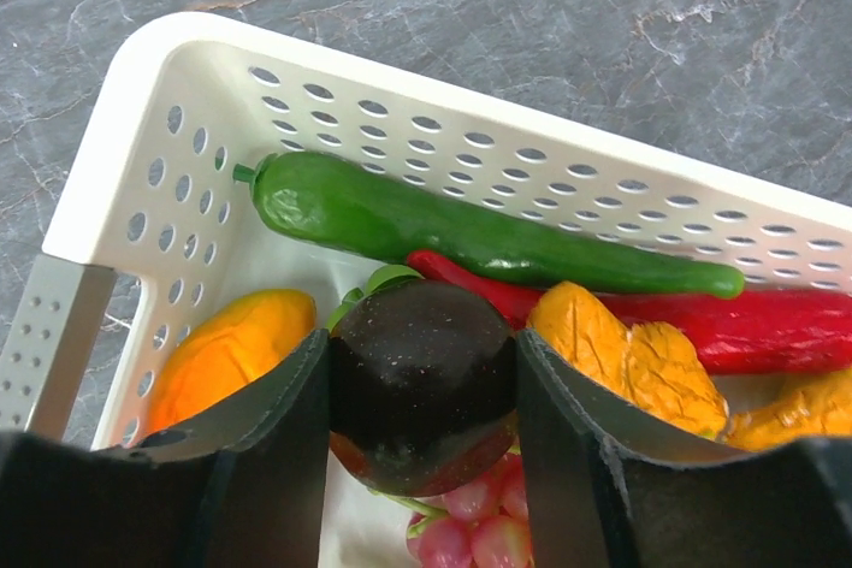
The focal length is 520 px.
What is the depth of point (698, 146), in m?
0.22
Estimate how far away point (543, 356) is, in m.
0.12
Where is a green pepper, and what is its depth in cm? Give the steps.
Location: (335, 206)
Edges: (233, 175), (670, 293)
Apparent size = √((670 - 233)² + (293 - 175)²) = 453 px
Real size ≈ 15.5 cm
Depth = focal length × real size / apparent size = 520 × 15.5 / 453 = 17.8 cm
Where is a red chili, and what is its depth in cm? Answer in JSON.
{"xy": [774, 330], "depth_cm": 17.4}
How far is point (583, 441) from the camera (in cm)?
7.3
